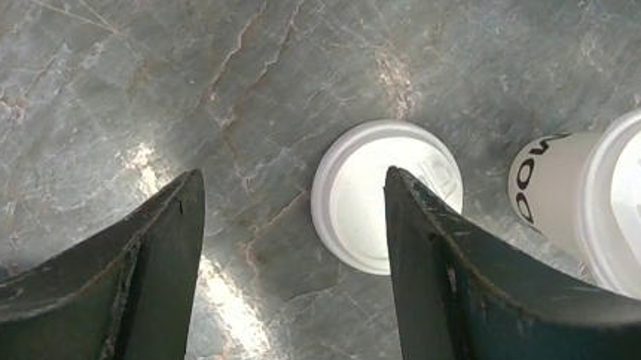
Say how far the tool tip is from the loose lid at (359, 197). 0.187 m
